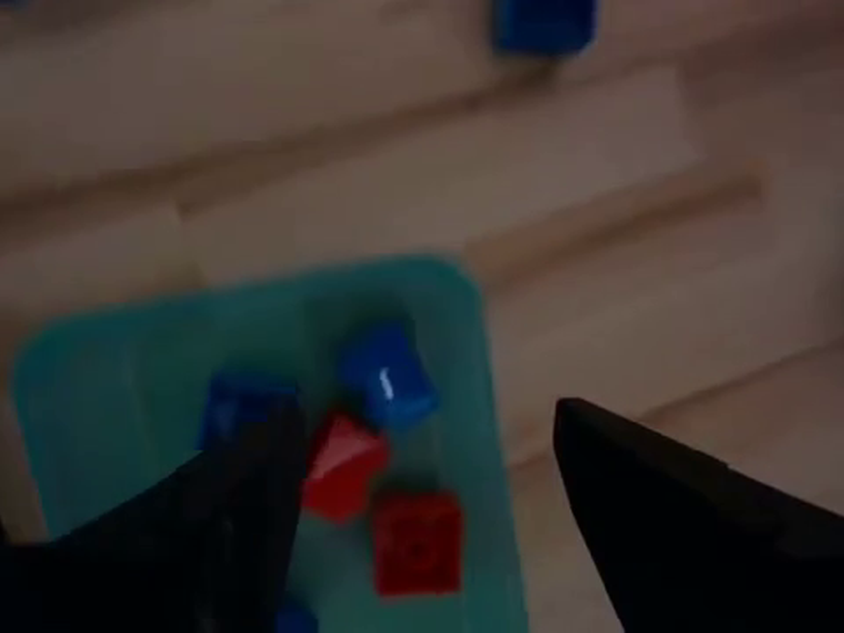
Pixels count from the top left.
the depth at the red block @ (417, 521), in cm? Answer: 21.1
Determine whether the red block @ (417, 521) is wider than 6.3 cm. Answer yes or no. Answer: no
